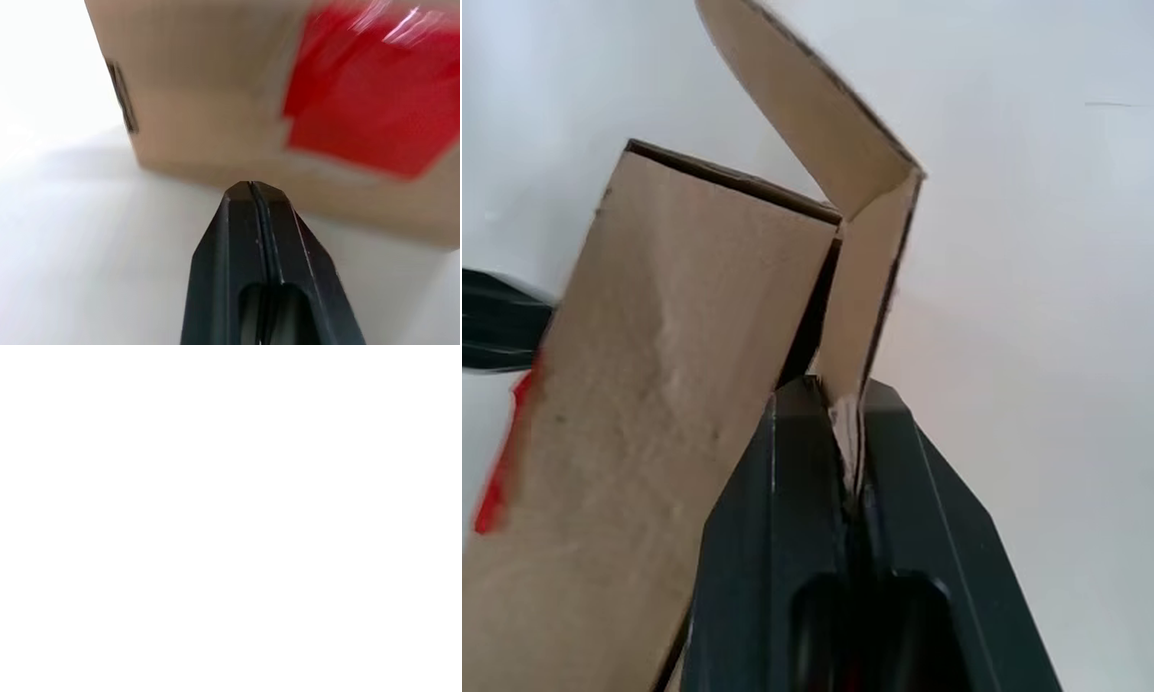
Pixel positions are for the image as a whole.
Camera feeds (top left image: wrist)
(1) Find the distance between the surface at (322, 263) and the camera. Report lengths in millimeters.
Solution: Depth: 62 mm.
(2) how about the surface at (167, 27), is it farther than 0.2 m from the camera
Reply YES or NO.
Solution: NO
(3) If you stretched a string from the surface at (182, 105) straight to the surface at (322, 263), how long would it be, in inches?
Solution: Roughly 2.6 in in a straight line.
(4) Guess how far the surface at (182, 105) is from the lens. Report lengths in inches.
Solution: Its depth is about 4.0 in.
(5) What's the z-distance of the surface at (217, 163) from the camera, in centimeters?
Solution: The depth is 11.3 cm.
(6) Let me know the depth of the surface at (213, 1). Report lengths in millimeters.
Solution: Maybe 74 mm.
